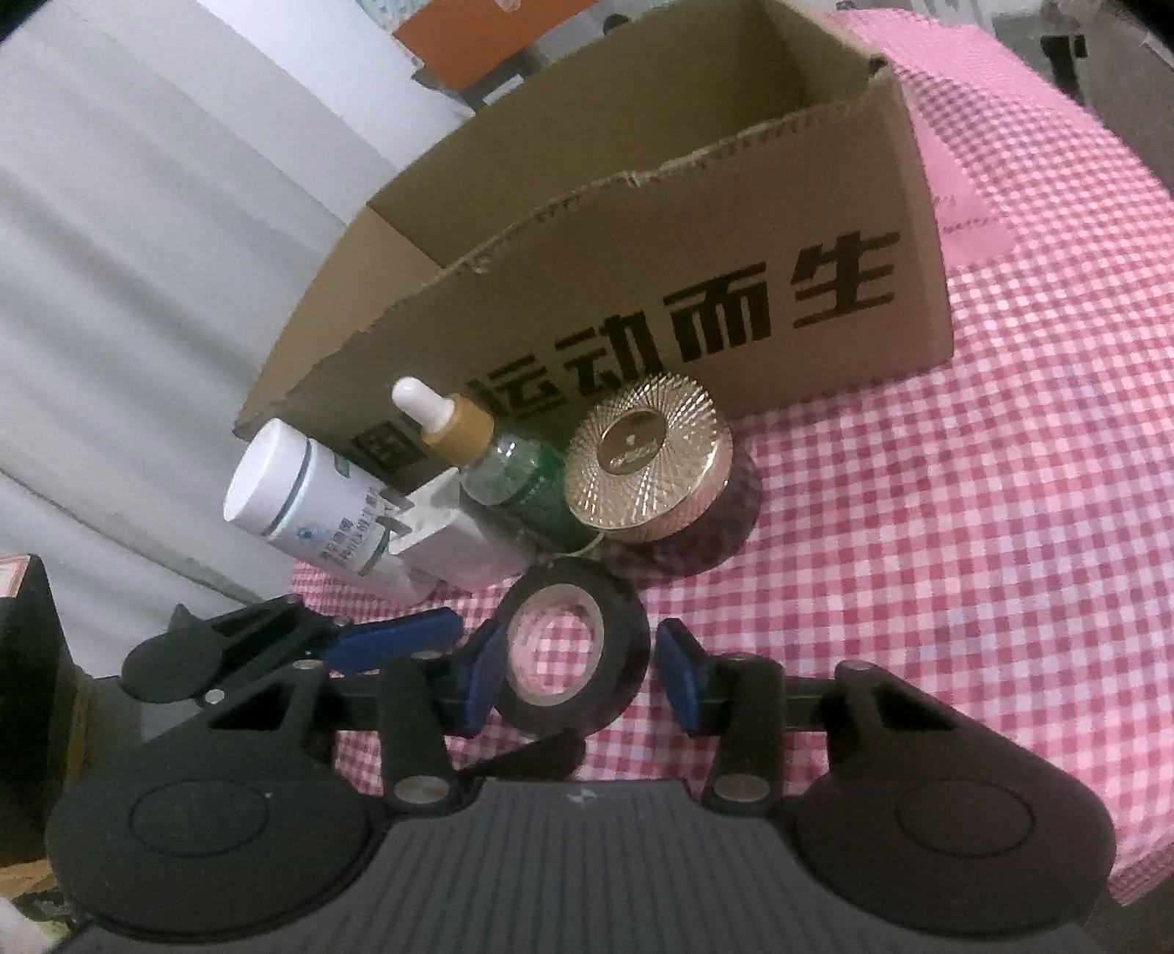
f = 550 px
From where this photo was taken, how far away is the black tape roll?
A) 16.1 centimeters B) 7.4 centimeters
A) 16.1 centimeters
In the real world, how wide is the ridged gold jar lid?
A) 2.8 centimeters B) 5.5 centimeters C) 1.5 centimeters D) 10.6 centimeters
B) 5.5 centimeters
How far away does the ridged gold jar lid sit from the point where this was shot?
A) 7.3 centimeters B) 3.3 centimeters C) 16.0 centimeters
C) 16.0 centimeters
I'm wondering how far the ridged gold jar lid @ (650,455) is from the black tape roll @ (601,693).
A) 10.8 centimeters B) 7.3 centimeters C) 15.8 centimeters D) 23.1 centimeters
B) 7.3 centimeters
